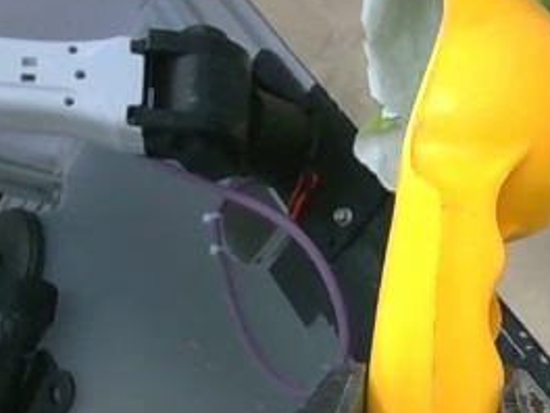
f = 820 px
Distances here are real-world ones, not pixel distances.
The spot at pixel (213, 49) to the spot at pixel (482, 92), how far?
~40.2 centimeters
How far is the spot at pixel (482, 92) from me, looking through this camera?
~16.9 centimeters
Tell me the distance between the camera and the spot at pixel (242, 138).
~55.4 centimeters
